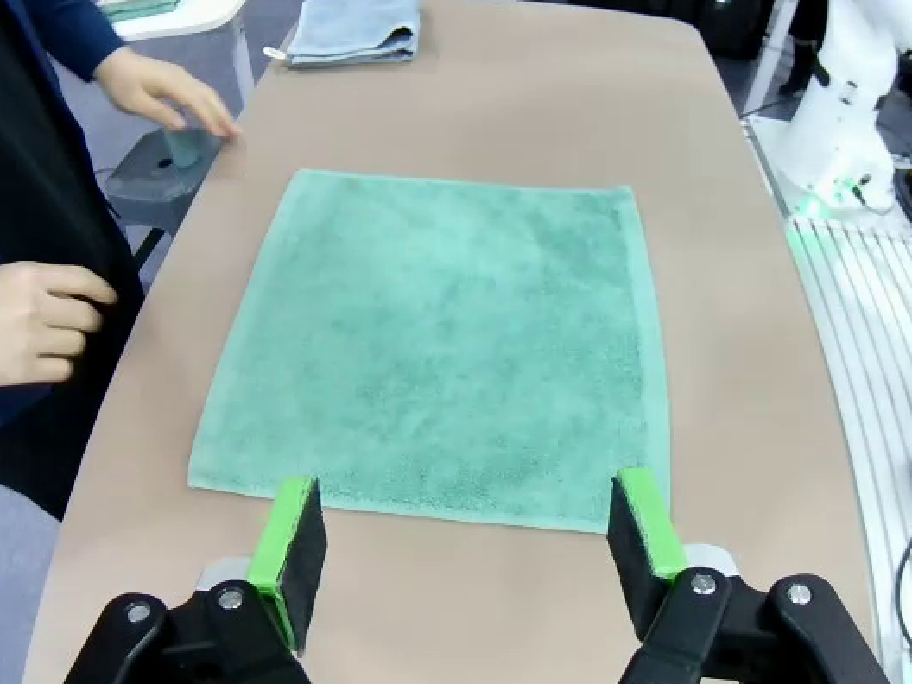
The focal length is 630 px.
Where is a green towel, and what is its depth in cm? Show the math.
Pixel: (443, 349)
Edge pixels: (229, 338), (662, 363)
Apparent size = sqrt((662 - 229)**2 + (363 - 338)**2) = 434 px
True size ~ 34.8 cm
Distance from the camera = focal length * true size / apparent size = 630 * 34.8 / 434 = 50.5 cm
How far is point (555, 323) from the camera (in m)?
0.503
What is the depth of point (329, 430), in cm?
43.9
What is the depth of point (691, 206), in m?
0.596
